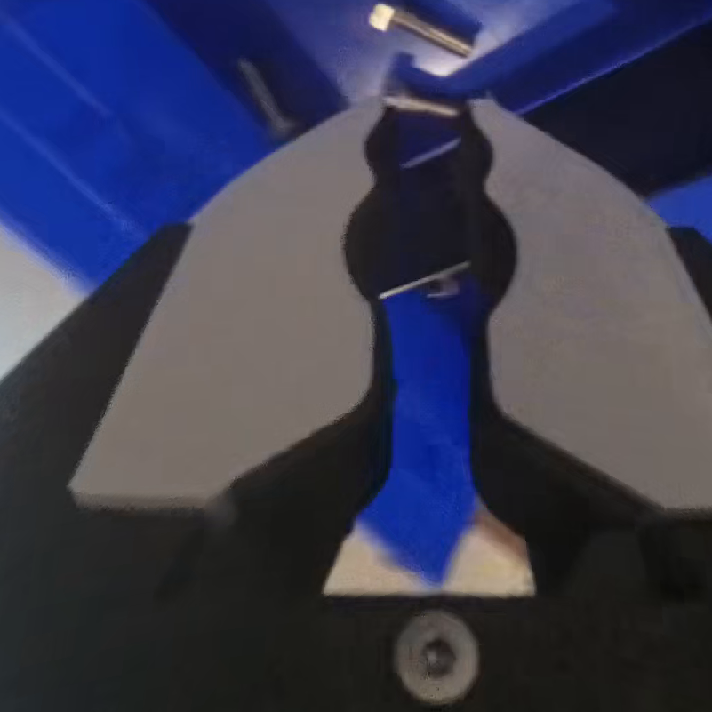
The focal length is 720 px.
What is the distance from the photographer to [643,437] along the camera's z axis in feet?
0.23

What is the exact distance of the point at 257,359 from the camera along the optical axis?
8.1 cm

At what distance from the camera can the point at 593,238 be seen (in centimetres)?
9.0

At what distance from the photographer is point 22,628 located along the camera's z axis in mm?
65

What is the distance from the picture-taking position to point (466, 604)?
2.32 inches

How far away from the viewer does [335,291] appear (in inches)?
3.42
